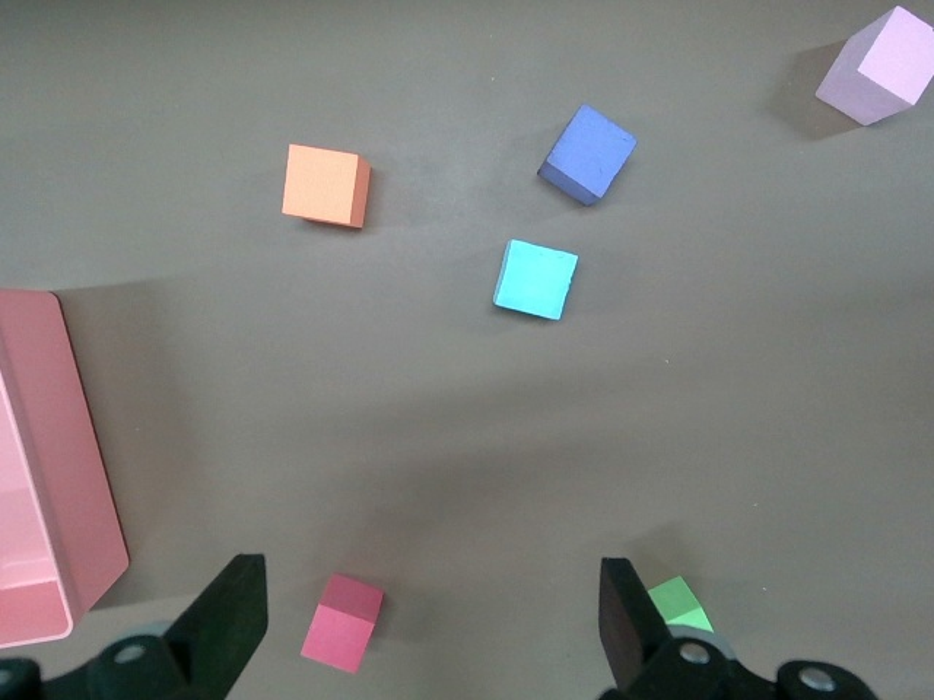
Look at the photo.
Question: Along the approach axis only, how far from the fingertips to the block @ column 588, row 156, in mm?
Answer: 336 mm more.

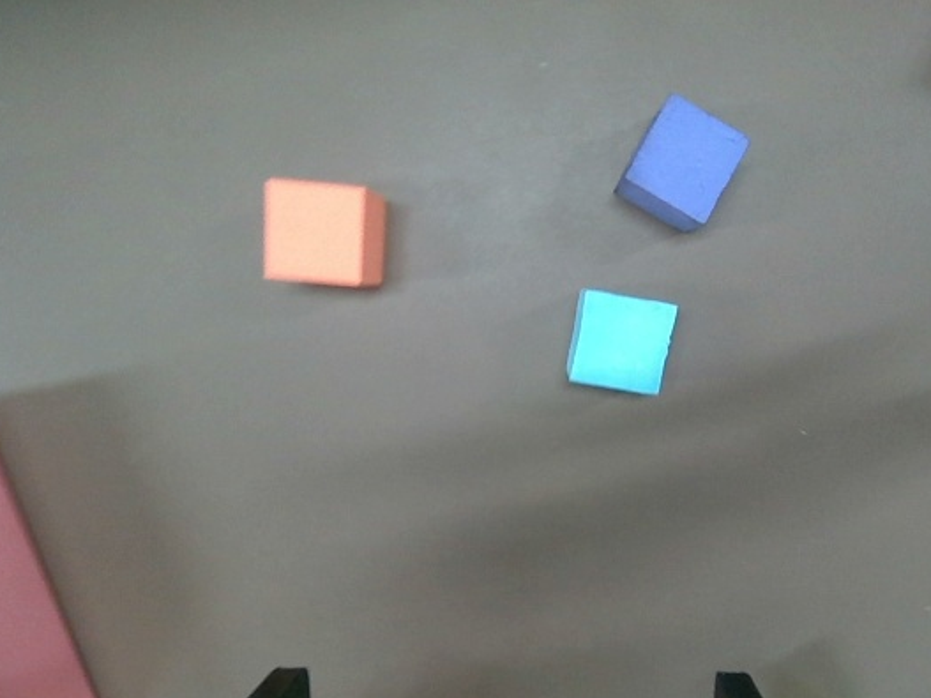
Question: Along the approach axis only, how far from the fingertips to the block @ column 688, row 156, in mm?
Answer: 274 mm more.

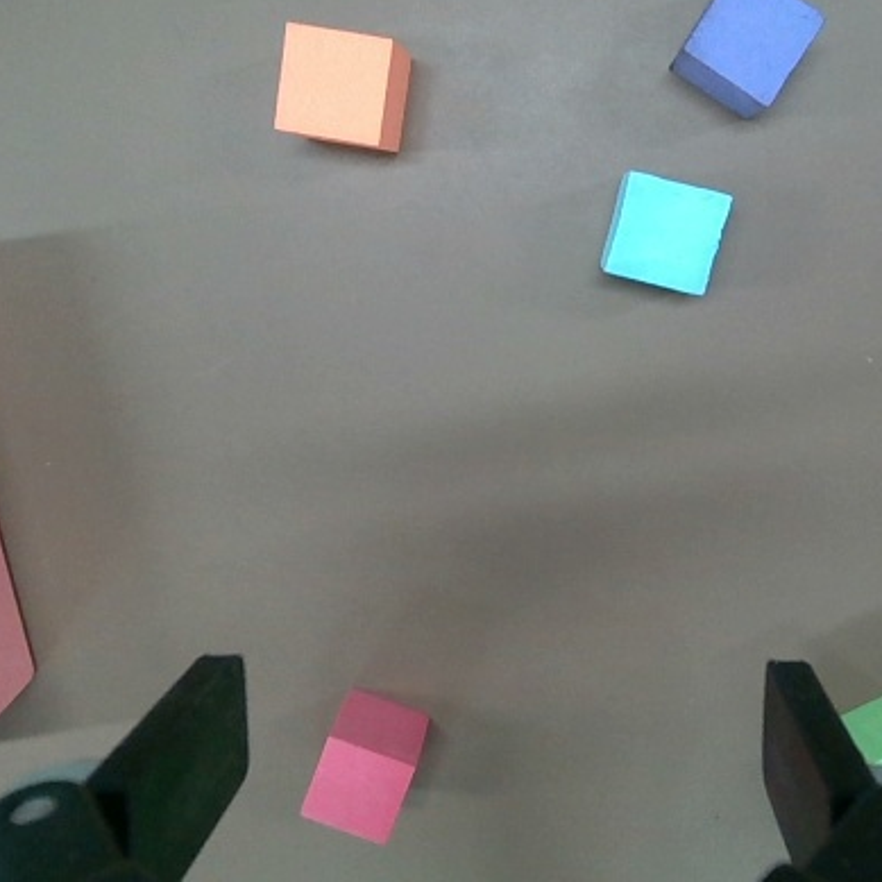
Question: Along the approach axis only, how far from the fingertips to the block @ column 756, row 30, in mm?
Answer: 337 mm more.

